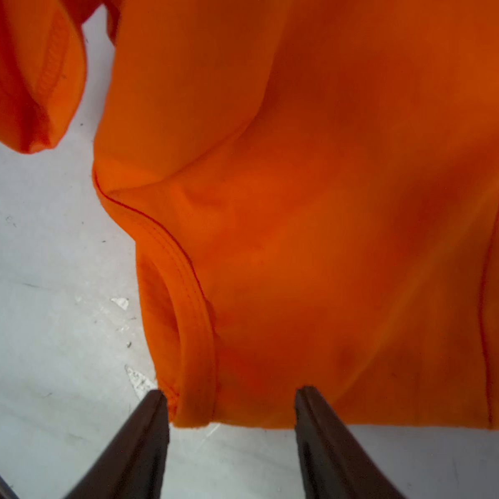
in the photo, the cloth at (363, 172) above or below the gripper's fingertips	above
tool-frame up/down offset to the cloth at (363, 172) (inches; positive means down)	-2.3
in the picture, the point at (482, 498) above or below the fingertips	below
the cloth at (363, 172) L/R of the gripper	right
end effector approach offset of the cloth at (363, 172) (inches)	2.7
